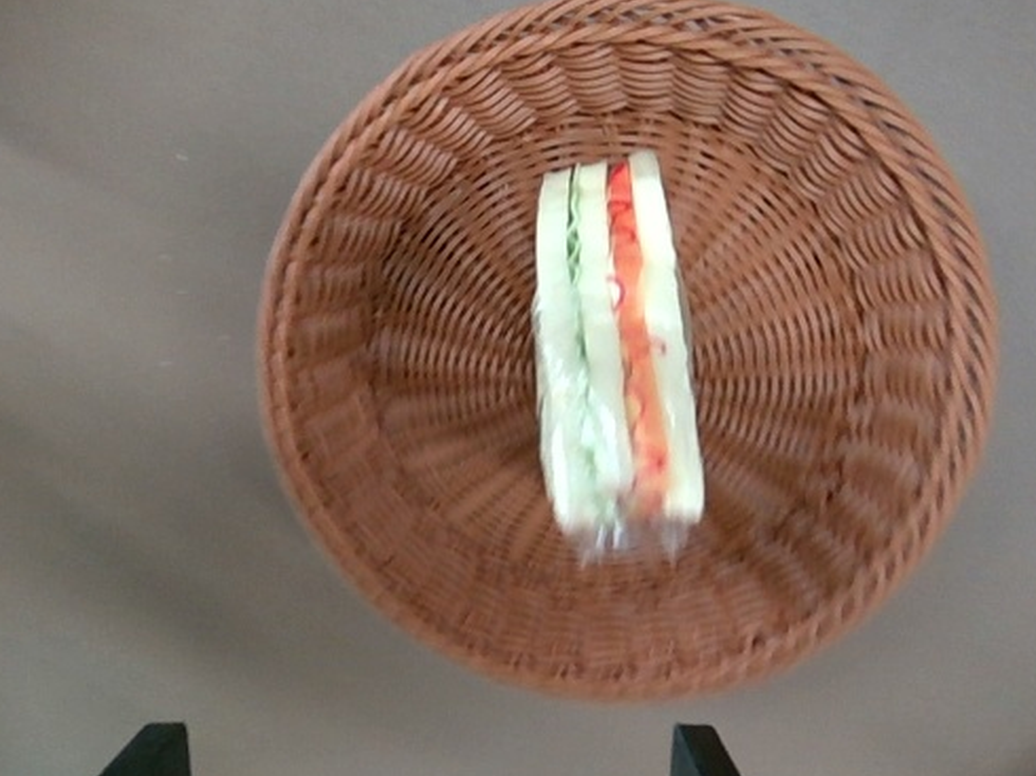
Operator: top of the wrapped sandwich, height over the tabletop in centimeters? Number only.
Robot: 12.7
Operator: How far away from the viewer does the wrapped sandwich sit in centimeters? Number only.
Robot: 27.1
